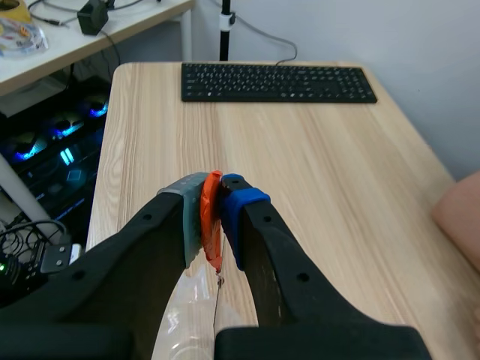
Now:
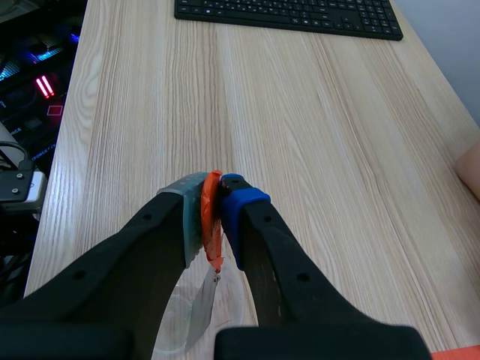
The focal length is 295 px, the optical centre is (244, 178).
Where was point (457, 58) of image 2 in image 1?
[430, 111]
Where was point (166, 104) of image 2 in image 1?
[179, 178]
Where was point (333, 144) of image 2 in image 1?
[322, 202]
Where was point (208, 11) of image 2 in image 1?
[209, 94]
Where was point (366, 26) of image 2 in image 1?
[345, 94]
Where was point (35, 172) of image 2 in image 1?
[73, 245]
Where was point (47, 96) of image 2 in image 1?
[68, 163]
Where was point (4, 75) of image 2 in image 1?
[33, 151]
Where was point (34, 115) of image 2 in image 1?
[55, 181]
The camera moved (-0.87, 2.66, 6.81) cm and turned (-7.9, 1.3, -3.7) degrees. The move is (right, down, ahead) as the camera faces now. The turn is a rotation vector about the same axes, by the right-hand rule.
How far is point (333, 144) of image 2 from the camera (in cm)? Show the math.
In image 1: (322, 202)
Lens distortion: small
With the camera's turn undone = (322, 202) rotated by (7.9, -1.3, 3.7) degrees = (314, 166)
Parallax in y = 166 - 144 = 22 px
Pixels from centre = 166 - 178 = -12 px
Depth = (focal length * move down - pixels from centre * move ahead) / parallax = (295 * 2.66 - (-12) * 6.81) / 22 = (784.7 - (-81.72)) / 22 = 866.42 / 22 = 39.4 cm
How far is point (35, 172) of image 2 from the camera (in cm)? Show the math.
In image 1: (73, 245)
Lens distortion: small
With the camera's turn undone = (73, 245) rotated by (7.9, -1.3, 3.7) degrees = (65, 193)
Parallax in x = 65 - 35 = 30 px
Pixels from centre = 65 - 244 = -179 px
Depth = (focal length * move right - pixels from centre * move ahead) / parallax = (295 * (-0.87) - (-179) * 6.81) / 30 = (-256.65 - (-1218.99)) / 30 = 962.34 / 30 = 32.1 cm
